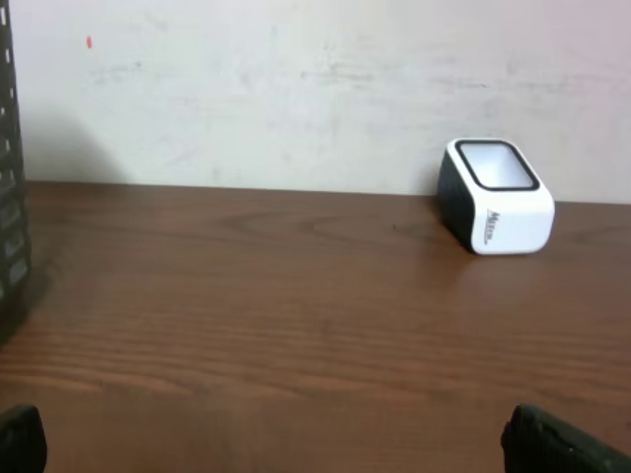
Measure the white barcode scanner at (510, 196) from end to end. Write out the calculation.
True span ≈ 11.3 cm
Endpoints: (438, 196), (551, 196)
Span in pixels = 551 - 438 = 113 px
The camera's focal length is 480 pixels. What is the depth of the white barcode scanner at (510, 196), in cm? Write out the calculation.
Depth = focal length × true span / span in pixels = 480 × 11.3 / 113 = 48.0 cm
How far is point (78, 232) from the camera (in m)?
0.493
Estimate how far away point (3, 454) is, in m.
0.083
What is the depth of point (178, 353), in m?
0.348
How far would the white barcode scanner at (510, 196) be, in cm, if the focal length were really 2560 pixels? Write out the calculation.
Depth = focal length × true span / span in pixels = 2560 × 11.3 / 113 = 256.0 cm
